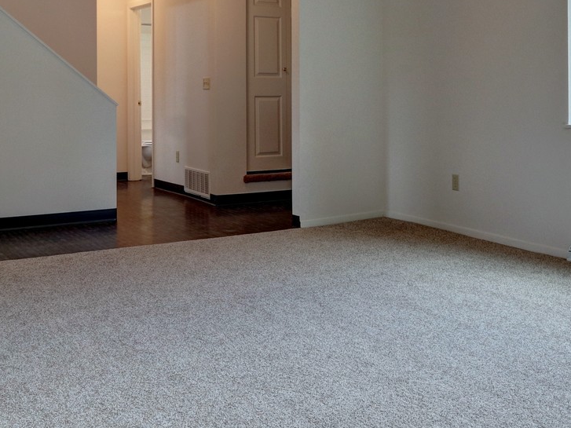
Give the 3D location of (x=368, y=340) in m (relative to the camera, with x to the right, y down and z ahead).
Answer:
(0.38, 0.54, 3.50)

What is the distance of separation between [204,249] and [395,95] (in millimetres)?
2000

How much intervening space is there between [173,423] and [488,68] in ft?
11.7

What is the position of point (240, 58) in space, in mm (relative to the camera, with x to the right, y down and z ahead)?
(-405, -1495, 7475)

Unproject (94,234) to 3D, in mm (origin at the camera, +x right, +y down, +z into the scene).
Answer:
(-1394, 116, 6381)

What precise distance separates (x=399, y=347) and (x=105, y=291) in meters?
1.88

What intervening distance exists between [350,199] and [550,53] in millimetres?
2202

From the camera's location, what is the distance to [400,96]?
246 inches

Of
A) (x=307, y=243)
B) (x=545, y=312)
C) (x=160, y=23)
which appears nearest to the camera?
(x=545, y=312)

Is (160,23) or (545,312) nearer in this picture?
(545,312)

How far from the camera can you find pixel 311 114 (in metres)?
6.16

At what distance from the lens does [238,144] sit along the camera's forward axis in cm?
762

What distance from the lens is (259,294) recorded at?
4350mm

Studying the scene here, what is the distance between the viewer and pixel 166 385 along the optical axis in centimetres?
315

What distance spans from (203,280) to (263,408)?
75.3 inches

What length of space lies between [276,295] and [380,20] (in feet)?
9.83

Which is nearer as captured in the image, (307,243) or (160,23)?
(307,243)

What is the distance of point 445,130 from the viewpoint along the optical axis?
5829 millimetres

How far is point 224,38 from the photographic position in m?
7.39

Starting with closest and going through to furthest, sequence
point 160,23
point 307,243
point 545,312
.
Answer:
point 545,312 < point 307,243 < point 160,23

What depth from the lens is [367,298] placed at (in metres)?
4.15

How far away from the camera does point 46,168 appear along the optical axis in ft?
22.1
